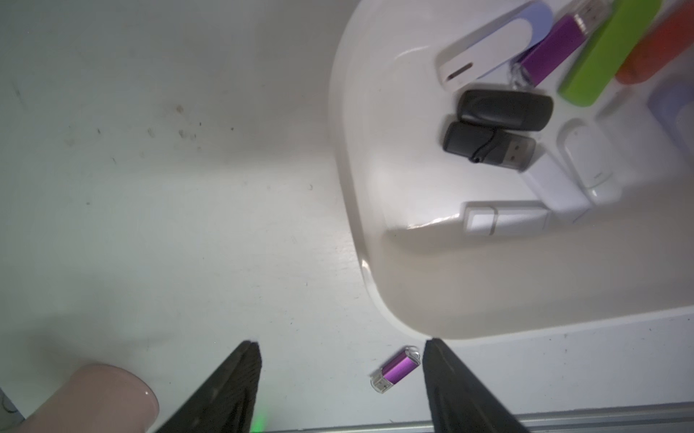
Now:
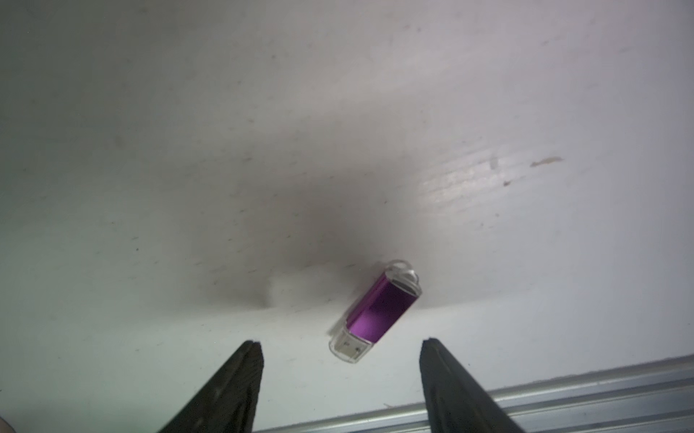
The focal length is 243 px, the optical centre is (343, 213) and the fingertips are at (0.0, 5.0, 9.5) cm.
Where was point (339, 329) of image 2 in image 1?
[377, 374]
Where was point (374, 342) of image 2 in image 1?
[394, 383]
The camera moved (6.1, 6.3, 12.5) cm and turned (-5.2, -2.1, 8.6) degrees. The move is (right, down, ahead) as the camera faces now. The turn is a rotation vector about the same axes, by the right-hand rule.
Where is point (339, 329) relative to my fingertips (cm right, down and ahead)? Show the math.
Same point in image 1: (377, 374)
Lens distortion: small
Without the rotation = (377, 374) rotated by (5.2, 2.1, -8.6) degrees = (405, 338)
Disparity in x = 405 - 339 = 66 px
Pixels from centre = 405 - 343 = 62 px
Depth = (focal length * move right - pixels from centre * move ahead) / disparity = (243 * 6.1 - 62 * 12.5) / 66 = (1482.3 - 775) / 66 = 707.3 / 66 = 10.7 cm
Right of the camera ≈ -0.2 cm
Down from the camera ≈ 4.8 cm
Offset = (right, down, depth) - fingertips = (-0.2, 4.8, 10.7) - (0.0, 5.0, 9.5) = (-0.2, -0.2, 1.2) cm
Between the fingers? maybe
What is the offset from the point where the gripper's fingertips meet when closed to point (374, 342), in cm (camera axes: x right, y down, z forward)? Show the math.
Same point in image 1: (394, 383)
Lens distortion: small
Without the rotation = (394, 383) rotated by (5.2, 2.1, -8.6) degrees = (422, 344)
Disparity in x = 422 - 374 = 48 px
Pixels from centre = 422 - 343 = 79 px
Depth = (focal length * move right - pixels from centre * move ahead) / disparity = (243 * 6.1 - 79 * 12.5) / 48 = (1482.3 - 987.5) / 48 = 494.8 / 48 = 10.3 cm
Right of the camera ≈ 1.3 cm
Down from the camera ≈ 5.2 cm
Offset = (right, down, depth) - fingertips = (1.3, 5.2, 10.3) - (0.0, 5.0, 9.5) = (1.3, 0.2, 0.8) cm
Between the fingers? maybe
